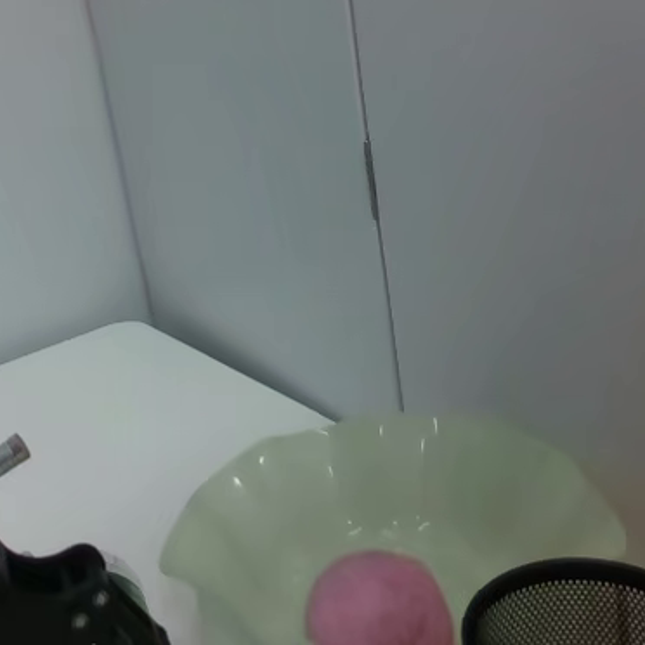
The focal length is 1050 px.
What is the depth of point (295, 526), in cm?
58.7
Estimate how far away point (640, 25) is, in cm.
42.5
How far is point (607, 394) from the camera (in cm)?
50.4
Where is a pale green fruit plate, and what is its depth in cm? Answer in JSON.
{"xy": [469, 496], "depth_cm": 57.6}
